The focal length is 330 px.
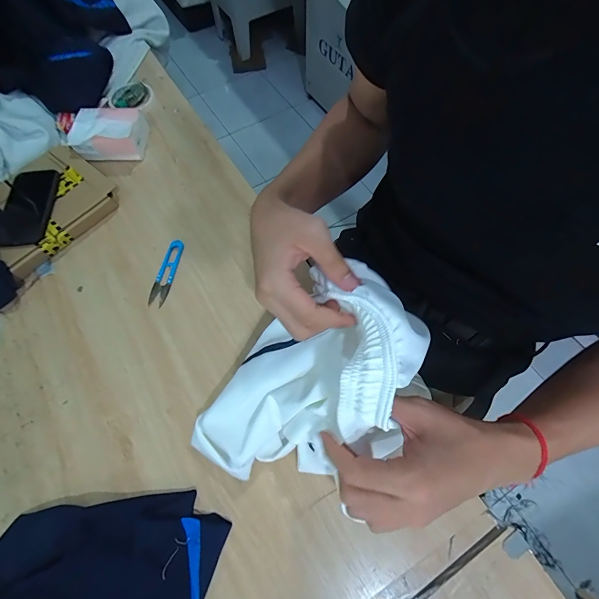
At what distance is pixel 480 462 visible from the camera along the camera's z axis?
25.5 cm

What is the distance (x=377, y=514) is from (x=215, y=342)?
0.323 metres

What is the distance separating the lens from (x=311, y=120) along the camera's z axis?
1.975 metres

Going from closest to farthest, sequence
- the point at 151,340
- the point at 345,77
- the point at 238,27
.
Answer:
the point at 151,340
the point at 345,77
the point at 238,27

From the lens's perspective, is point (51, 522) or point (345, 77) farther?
point (345, 77)

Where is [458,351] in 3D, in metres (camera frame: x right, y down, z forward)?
(0.201, 0.066, 0.416)

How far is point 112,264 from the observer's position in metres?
0.567

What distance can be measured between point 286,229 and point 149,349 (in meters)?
0.323

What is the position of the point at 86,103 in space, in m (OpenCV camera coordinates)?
(-0.438, -0.402, 0.677)

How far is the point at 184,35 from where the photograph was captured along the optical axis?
2.179m

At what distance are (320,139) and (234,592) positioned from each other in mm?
541

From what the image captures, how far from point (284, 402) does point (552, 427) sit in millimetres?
246

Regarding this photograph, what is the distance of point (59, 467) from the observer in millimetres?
434

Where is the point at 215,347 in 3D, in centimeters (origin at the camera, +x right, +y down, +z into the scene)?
(-12.7, 7.3, 49.9)

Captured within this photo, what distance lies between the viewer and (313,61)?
5.512ft

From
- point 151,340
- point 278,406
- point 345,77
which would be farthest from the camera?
point 345,77

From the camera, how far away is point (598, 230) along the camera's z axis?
1.053 ft

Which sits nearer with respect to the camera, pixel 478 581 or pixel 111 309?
pixel 478 581

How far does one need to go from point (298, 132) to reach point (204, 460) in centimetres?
192.2

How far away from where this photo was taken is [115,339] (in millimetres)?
511

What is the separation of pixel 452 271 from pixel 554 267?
9.5 centimetres

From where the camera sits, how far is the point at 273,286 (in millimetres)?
300

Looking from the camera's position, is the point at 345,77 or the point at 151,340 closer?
the point at 151,340
